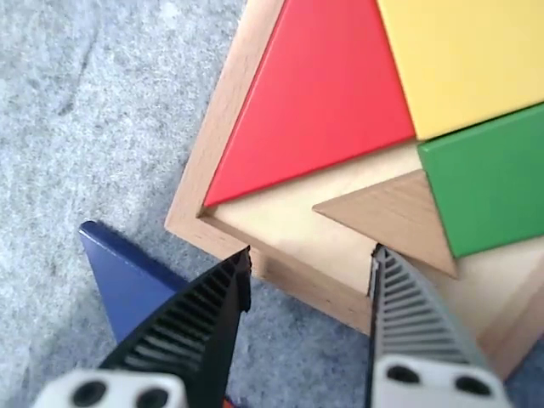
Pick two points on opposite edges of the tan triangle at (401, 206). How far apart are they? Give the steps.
Physical size ~ 2.5 cm
Opposite edges: (383, 244), (420, 169)
Apparent size = sqrt((420 - 383)**2 + (244 - 169)**2) = 84 px
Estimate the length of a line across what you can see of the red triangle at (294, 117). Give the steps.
Physical size ~ 3.9 cm
Opposite edges: (269, 41), (312, 171)
Apparent size = sqrt((312 - 269)**2 + (171 - 41)**2) = 137 px
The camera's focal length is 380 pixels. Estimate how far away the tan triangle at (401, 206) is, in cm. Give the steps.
Depth = focal length * physical size / apparent size = 380 * 2.5 / 84 = 11.3 cm
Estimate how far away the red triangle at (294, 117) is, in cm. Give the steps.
Depth = focal length * physical size / apparent size = 380 * 3.9 / 137 = 10.8 cm
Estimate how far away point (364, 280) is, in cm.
12.8
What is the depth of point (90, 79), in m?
0.134
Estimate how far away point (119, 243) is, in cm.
14.3
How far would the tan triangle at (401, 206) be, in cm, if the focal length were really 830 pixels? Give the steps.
Depth = focal length * physical size / apparent size = 830 * 2.5 / 84 = 24.7 cm
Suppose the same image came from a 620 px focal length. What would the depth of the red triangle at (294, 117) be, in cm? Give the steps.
Depth = focal length * physical size / apparent size = 620 * 3.9 / 137 = 17.6 cm
